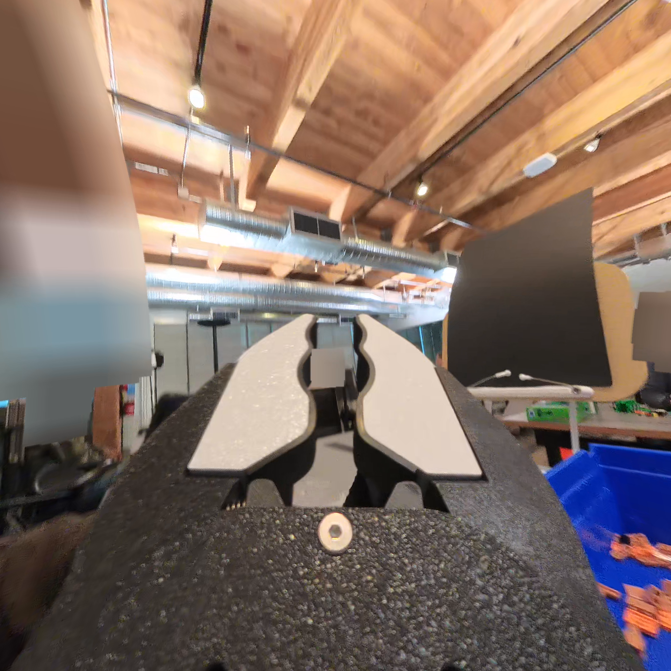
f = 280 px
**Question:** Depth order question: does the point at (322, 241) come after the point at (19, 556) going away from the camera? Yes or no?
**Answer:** yes

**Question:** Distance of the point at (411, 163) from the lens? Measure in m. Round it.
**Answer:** 2.8

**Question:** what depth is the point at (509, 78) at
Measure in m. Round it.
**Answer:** 2.1

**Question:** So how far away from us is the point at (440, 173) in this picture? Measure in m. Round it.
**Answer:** 3.5

